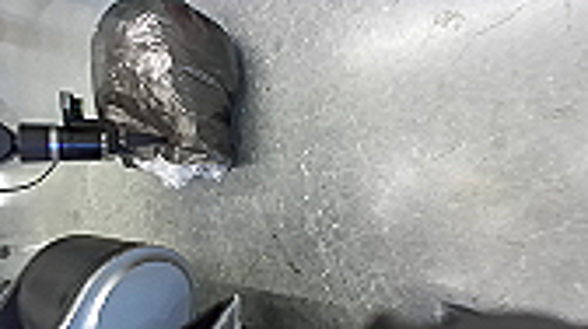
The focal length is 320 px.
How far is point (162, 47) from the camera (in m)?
0.489
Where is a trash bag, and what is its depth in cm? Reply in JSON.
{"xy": [166, 71], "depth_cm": 48.9}
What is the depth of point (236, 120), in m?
0.614
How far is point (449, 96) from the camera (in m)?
0.402
